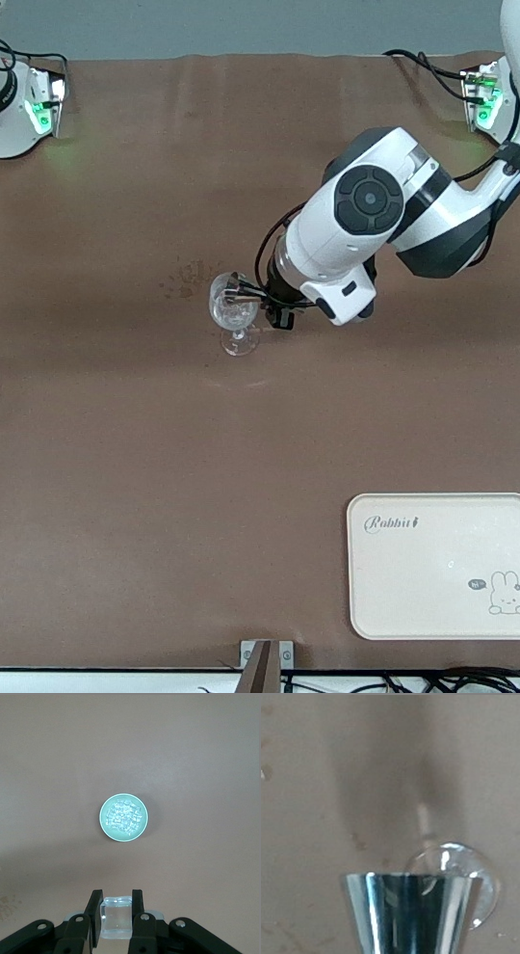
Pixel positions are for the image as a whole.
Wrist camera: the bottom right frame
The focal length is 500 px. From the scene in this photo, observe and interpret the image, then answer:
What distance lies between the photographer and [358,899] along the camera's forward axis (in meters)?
0.133

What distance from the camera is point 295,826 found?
359 mm

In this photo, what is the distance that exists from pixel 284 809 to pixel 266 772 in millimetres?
28

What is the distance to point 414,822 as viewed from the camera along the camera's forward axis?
337 millimetres

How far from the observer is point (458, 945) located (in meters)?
0.133

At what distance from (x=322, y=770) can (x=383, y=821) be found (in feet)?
0.169

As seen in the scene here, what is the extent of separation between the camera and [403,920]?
127 millimetres

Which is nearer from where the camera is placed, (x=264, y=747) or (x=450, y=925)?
(x=450, y=925)

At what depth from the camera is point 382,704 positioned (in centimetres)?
31.4

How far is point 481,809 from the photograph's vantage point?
1.059 feet

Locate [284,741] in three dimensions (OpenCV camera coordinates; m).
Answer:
(-0.067, -0.053, 0.338)

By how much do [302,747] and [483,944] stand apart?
0.186 m

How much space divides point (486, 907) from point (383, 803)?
10.3 cm

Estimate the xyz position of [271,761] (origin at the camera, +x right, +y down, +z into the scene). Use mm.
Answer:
(-77, -41, 345)

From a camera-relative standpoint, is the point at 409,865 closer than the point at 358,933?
No

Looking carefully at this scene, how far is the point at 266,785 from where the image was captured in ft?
1.156
